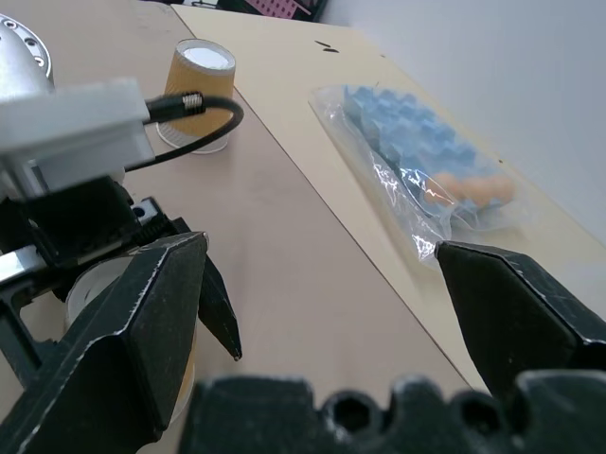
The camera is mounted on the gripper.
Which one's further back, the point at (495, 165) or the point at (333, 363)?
The point at (495, 165)
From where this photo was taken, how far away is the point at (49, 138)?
Approximately 4.2 in
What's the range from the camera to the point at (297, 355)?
Approximately 10.0 in
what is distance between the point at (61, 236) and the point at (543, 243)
Approximately 19.5 in
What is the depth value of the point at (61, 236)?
Approximately 5.6 in
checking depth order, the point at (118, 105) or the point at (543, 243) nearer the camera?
The point at (118, 105)
